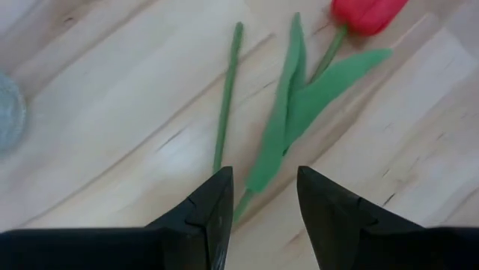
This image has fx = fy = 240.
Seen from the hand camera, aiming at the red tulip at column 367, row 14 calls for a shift up.
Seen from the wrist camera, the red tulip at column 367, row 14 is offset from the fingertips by 56 mm right.
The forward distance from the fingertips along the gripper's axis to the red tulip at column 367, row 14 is 48 mm.
